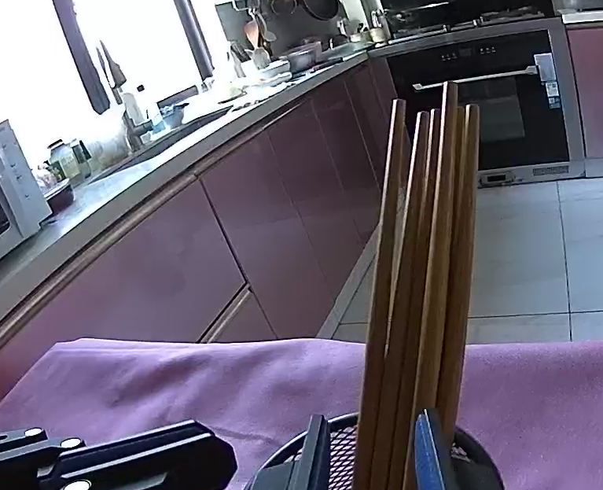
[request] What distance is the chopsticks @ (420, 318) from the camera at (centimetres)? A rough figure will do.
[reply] 14 cm
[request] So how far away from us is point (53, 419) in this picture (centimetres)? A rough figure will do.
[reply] 41 cm
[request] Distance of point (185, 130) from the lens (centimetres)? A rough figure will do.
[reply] 158 cm
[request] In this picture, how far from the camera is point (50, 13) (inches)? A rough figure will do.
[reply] 57 in
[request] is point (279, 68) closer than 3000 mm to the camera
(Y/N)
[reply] Y
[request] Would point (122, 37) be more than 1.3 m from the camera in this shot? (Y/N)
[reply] Y
